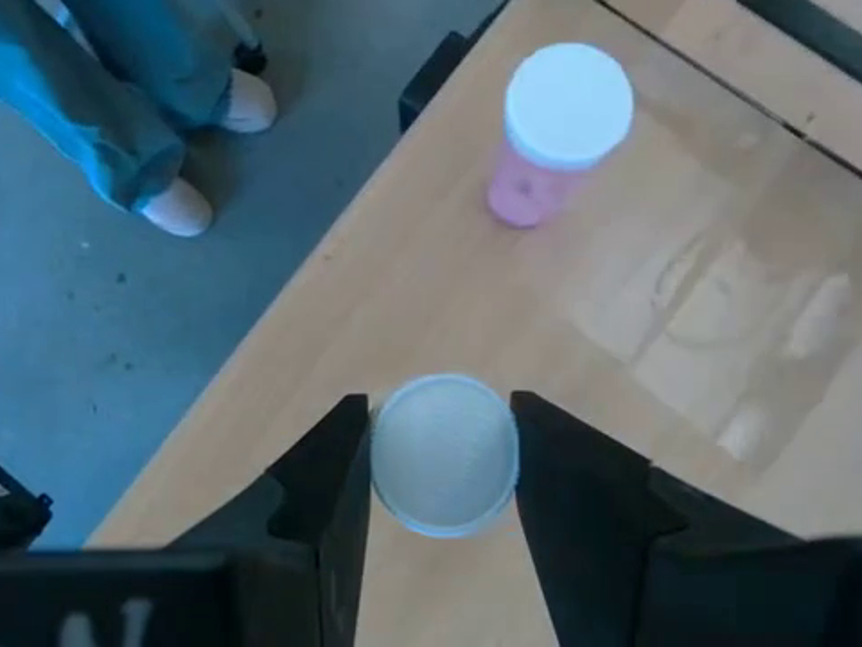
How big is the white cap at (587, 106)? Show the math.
Physical size ~ 2.6 cm
Edge pixels: (505, 106), (633, 106)
Apparent size = 633 - 505 = 128 px
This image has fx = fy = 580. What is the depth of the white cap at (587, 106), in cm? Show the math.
Depth = focal length * physical size / apparent size = 580 * 2.6 / 128 = 11.8 cm
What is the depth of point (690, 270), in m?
0.173
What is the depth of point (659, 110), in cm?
17.8
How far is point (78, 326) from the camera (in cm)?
113.4
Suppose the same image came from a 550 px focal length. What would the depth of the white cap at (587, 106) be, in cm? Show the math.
Depth = focal length * physical size / apparent size = 550 * 2.6 / 128 = 11.2 cm
